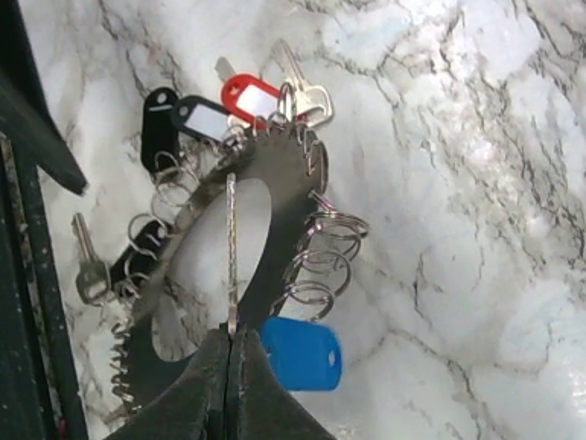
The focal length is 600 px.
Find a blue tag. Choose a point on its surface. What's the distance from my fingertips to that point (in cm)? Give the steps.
Where the fingertips would meet: pixel (235, 344), depth ~ 14.9 cm
Blue tag: pixel (300, 355), depth ~ 17.2 cm
Ahead = object depth - fingertip depth = 17.2 - 14.9 = 2.3 cm
Right of the fingertips ~ 1.8 cm
Down from the fingertips ~ 0.6 cm
Distance = sqrt(ahead**2 + right**2 + down**2) = sqrt(2.3**2 + 1.8**2 + 0.6**2) = 3.0 cm
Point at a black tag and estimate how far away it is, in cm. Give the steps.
Location: (162, 125)
Opposite edges: (159, 87), (159, 174)
Span in the image = 174 - 87 = 87 px
Physical span ~ 4.9 cm
Depth = focal length * physical span / span in the image = 600 * 4.9 / 87 = 33.8 cm
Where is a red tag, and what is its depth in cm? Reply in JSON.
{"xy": [244, 96], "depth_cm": 30.7}
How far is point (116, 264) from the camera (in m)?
0.33
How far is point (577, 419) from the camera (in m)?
0.24
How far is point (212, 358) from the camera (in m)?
0.12
